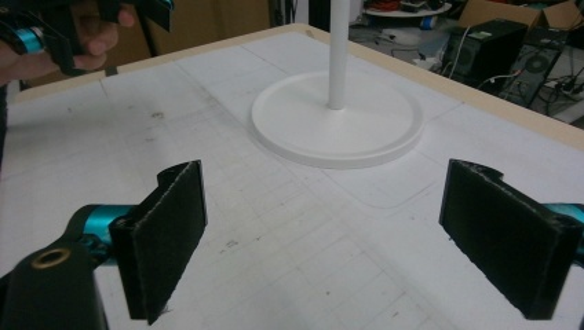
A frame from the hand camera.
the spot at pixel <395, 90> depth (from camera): 0.396 metres
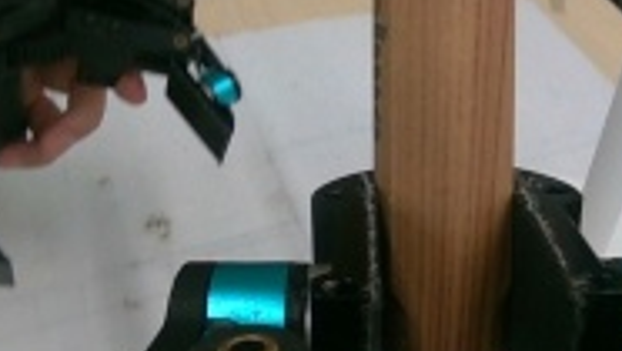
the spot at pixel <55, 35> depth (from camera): 0.293 metres
